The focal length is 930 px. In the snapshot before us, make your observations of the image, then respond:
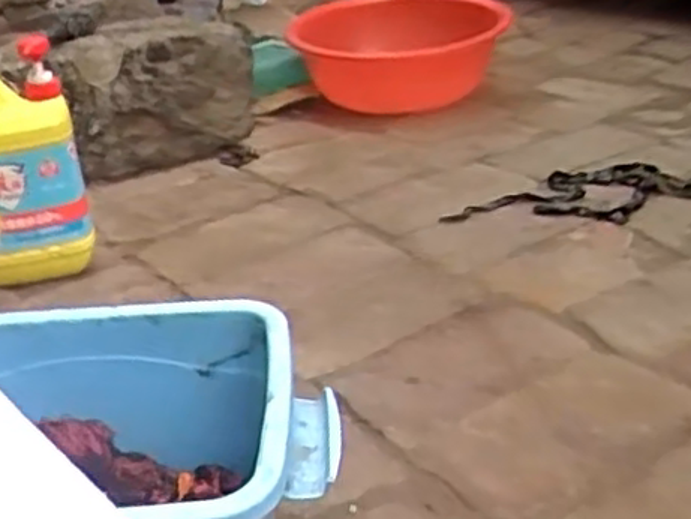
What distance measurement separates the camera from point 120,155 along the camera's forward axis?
118.6cm

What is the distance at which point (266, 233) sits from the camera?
105.5 centimetres

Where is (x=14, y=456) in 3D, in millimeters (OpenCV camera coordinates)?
(-69, 41, 192)

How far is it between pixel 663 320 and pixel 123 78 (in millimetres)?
700

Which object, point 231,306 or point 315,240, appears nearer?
point 231,306

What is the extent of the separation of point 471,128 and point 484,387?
61.1 cm

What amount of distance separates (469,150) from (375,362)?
0.488 m

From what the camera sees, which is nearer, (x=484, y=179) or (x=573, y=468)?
(x=573, y=468)

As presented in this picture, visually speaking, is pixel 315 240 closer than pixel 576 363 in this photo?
No

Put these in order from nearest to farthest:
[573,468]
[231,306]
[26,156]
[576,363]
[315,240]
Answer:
[231,306]
[573,468]
[576,363]
[26,156]
[315,240]

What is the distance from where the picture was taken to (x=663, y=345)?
0.799 metres

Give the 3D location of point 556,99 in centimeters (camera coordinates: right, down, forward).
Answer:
(30.1, -22.7, 133.1)

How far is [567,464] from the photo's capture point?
67.1cm

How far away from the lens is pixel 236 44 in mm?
1216

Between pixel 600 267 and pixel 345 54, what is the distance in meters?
0.553

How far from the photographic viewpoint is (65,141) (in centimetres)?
92.4

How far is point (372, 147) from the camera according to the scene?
128.4 centimetres

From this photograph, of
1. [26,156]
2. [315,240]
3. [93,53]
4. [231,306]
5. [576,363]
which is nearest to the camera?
[231,306]

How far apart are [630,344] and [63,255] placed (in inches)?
22.37

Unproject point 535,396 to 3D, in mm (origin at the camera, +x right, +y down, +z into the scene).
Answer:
(153, 110, 749)

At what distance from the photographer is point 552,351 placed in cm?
80.4

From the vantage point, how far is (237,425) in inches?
23.79

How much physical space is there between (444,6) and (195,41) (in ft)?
1.366
